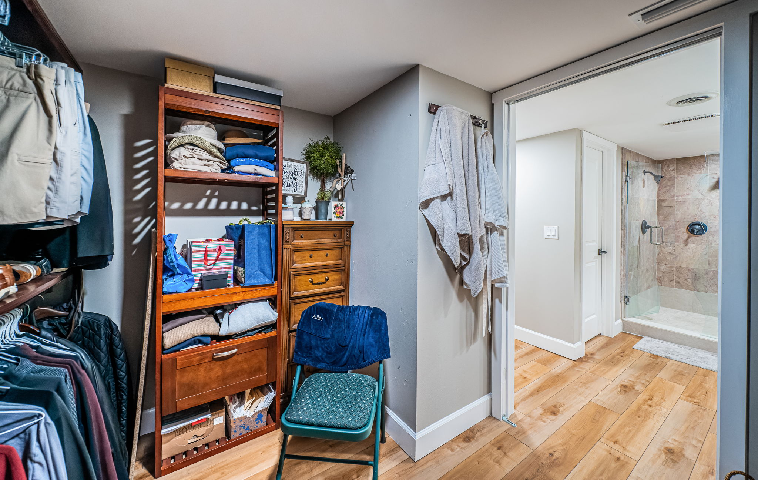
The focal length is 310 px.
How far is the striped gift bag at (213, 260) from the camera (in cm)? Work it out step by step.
Edge pixels: (199, 239), (199, 288)
True size ≈ 29.2 cm
Apparent size = 288 - 239 = 49 px
Distance from the camera = focal length · true size / apparent size = 310 · 29.2 / 49 = 184.7 cm
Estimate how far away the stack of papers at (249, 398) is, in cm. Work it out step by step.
Edge pixels: (227, 409), (275, 394)
True size ≈ 32.2 cm
Apparent size = √((275 - 227)² + (409 - 394)²) = 50 px
Distance from the camera = focal length · true size / apparent size = 310 · 32.2 / 50 = 199.6 cm
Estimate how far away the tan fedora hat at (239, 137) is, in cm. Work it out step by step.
Edge pixels: (221, 141), (263, 141)
True size ≈ 27.2 cm
Apparent size = 263 - 221 = 42 px
Distance from the camera = focal length · true size / apparent size = 310 · 27.2 / 42 = 200.8 cm
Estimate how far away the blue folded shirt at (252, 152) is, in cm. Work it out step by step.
Edge pixels: (224, 153), (275, 153)
True size ≈ 32.1 cm
Apparent size = 275 - 224 = 51 px
Distance from the camera = focal length · true size / apparent size = 310 · 32.1 / 51 = 195.1 cm
